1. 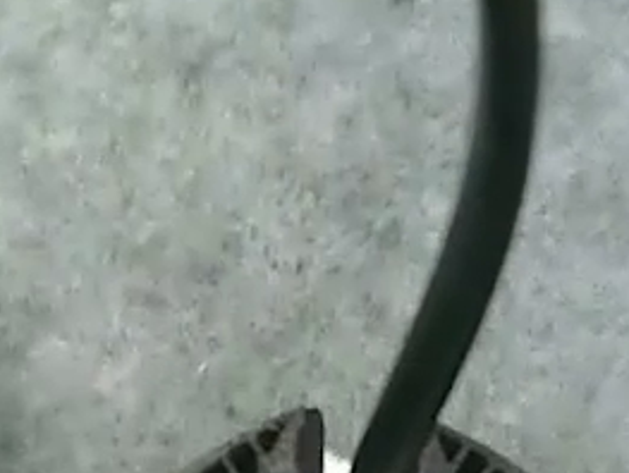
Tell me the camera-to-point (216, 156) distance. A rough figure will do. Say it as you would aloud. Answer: eight inches
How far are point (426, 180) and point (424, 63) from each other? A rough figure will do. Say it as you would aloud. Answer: one inch
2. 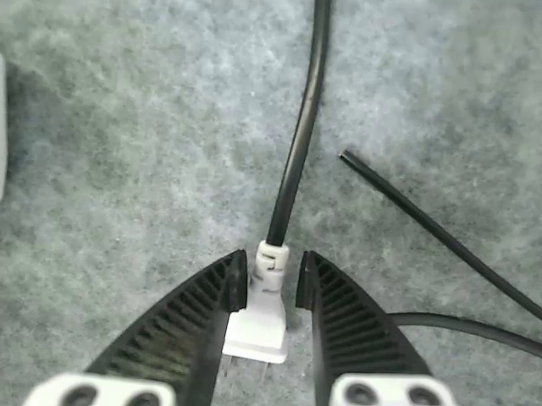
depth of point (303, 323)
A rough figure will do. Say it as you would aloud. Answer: five inches
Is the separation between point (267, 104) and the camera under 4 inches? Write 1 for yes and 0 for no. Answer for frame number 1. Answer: 0
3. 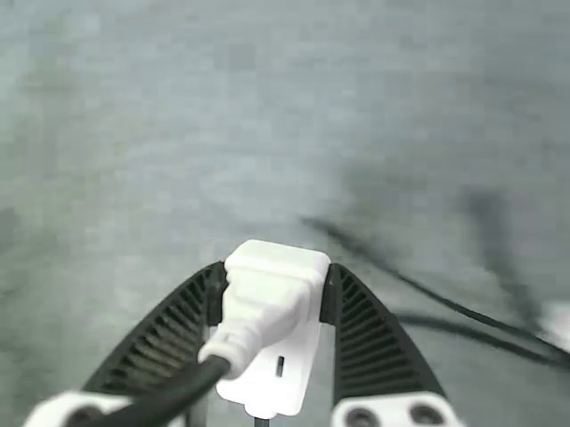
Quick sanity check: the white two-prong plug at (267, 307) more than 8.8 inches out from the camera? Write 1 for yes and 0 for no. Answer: 0
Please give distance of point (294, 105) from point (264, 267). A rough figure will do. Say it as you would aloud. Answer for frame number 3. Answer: four inches
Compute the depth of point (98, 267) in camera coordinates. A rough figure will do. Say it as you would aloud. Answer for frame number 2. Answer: six inches
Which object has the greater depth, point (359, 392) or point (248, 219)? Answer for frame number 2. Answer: point (248, 219)
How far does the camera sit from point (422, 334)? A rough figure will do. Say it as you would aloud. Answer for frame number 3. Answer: eight inches
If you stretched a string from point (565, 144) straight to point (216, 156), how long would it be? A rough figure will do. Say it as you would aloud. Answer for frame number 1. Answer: three inches
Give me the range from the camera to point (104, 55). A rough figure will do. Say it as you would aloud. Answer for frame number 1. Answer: nine inches
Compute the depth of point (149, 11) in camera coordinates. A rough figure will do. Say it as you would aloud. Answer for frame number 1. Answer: nine inches
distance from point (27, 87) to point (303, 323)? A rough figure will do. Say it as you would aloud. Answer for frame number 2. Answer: five inches
